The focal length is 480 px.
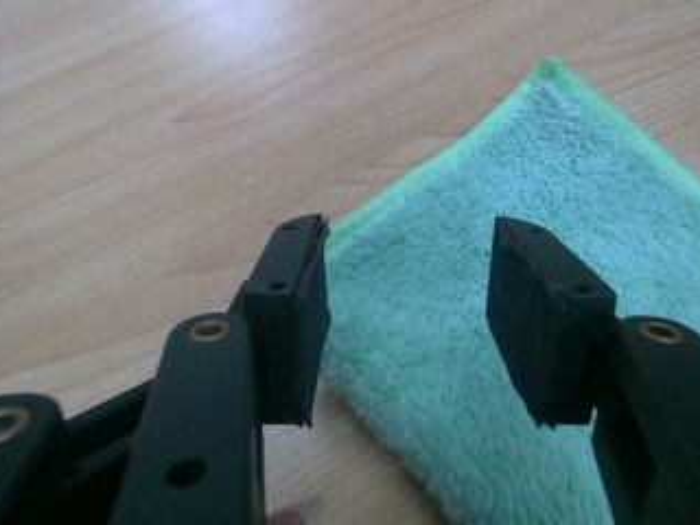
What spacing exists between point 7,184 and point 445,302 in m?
0.151

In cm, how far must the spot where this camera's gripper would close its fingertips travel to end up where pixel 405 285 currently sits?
2.1

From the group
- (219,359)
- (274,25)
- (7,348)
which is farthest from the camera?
(274,25)

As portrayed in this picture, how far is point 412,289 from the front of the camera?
0.124m

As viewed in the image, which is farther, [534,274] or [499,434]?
[499,434]

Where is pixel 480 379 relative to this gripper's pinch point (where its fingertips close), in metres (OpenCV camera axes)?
(0.021, 0.033, 0.007)

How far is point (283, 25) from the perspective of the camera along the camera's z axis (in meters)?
0.191

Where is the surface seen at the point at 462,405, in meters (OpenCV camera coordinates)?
(0.027, 0.034, 0.111)

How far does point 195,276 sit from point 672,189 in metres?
0.154

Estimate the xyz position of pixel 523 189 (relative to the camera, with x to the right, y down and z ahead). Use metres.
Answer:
(0.055, -0.023, 0.147)

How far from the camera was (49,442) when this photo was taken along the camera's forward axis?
56 millimetres

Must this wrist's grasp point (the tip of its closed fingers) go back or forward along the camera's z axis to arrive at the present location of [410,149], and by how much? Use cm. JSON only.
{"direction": "forward", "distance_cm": 5.7}

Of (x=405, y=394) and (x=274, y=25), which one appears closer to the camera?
(x=405, y=394)

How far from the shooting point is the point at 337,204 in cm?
15.7

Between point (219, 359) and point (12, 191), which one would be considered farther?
point (12, 191)

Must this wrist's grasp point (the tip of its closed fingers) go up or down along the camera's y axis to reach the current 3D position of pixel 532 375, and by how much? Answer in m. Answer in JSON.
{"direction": "down", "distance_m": 0.023}

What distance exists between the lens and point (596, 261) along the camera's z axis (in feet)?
0.435

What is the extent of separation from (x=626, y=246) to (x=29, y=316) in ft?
0.587

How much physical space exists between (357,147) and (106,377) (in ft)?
0.346

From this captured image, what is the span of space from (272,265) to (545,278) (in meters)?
0.045

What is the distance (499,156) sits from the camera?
153 millimetres

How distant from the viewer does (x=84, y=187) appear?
0.164 meters

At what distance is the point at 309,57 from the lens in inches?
7.22

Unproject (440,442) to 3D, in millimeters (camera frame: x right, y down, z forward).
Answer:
(21, 42, 108)

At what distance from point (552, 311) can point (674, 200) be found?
106 millimetres

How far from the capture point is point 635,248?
0.135m

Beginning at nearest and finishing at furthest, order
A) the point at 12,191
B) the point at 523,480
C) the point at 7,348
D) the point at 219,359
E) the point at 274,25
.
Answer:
1. the point at 219,359
2. the point at 523,480
3. the point at 7,348
4. the point at 12,191
5. the point at 274,25
